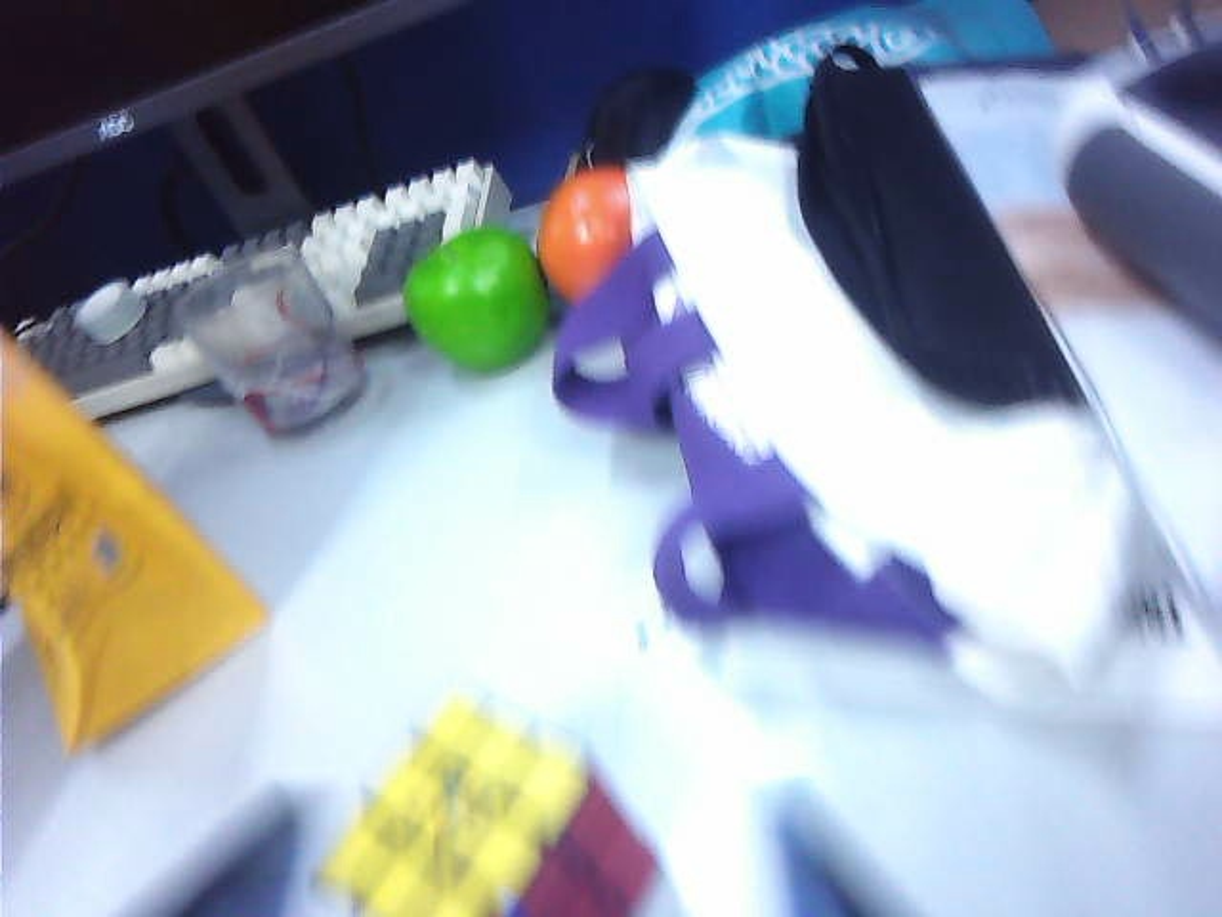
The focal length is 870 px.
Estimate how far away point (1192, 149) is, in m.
0.255
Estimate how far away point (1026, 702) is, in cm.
25.2
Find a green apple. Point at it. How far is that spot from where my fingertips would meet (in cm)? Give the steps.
Where the fingertips would meet: at (540, 794), depth ≈ 9.6 cm
Green apple: at (472, 297), depth ≈ 46.7 cm
Forward = object depth - fingertip depth = 46.7 - 9.6 = 37.1 cm
Right of the fingertips ≈ -7.1 cm
Down from the fingertips ≈ -12.2 cm
Total distance = √(forward² + right² + down²) = √(37.1² + (-7.1)² + (-12.2)²) = 39.7 cm
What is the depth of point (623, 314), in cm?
37.8
